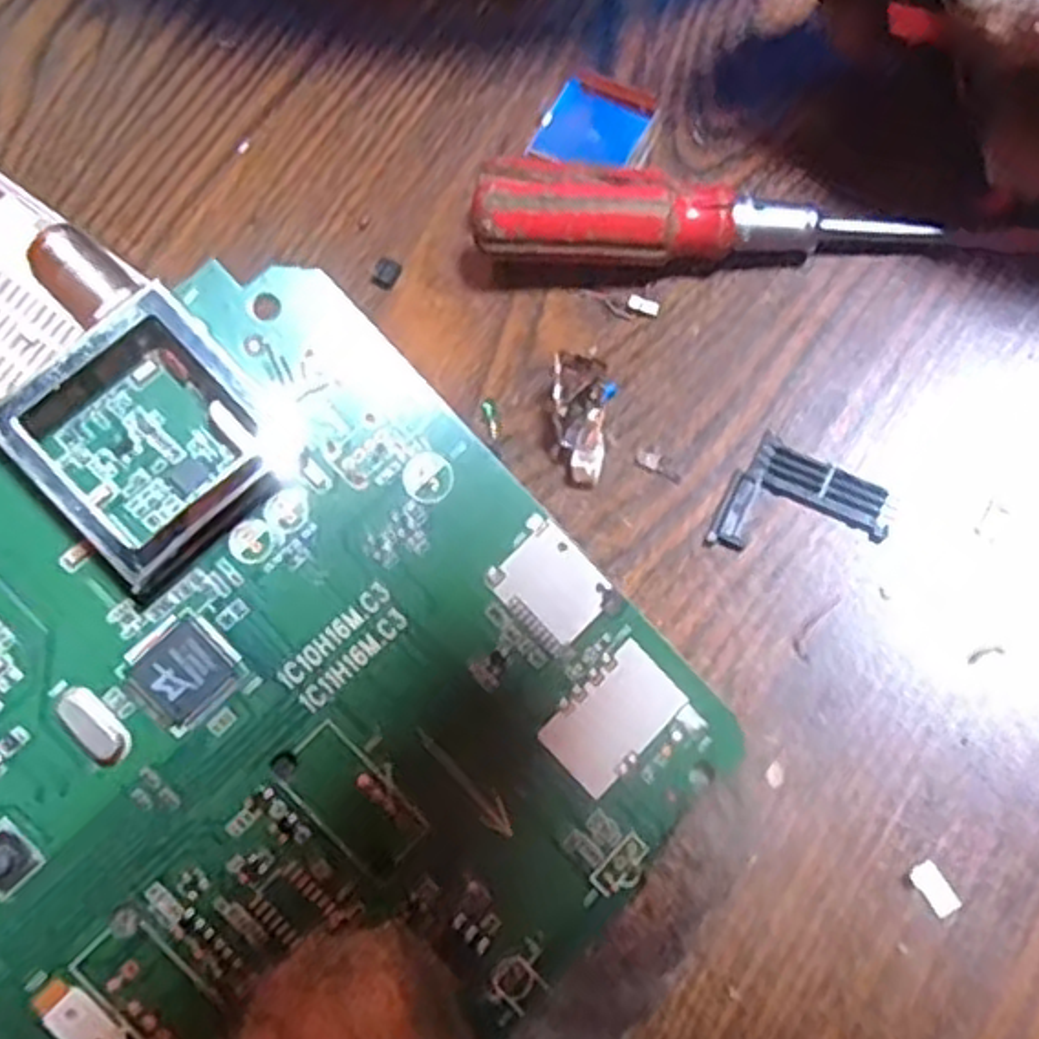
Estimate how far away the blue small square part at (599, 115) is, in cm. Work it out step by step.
Edge pixels: (538, 123), (654, 123)
Actual size ≈ 3.1 cm
Apparent size = 654 - 538 = 116 px
Focal length ≈ 1030 px
Depth = focal length × actual size / apparent size = 1030 × 3.1 / 116 = 27.5 cm
